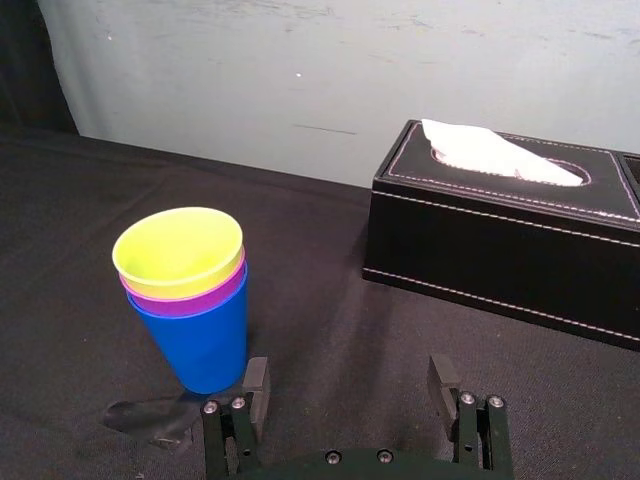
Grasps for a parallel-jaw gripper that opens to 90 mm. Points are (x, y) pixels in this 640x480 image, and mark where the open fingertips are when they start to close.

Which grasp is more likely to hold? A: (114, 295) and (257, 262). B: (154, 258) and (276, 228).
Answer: A

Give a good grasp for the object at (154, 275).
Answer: [[107, 304], [263, 262]]

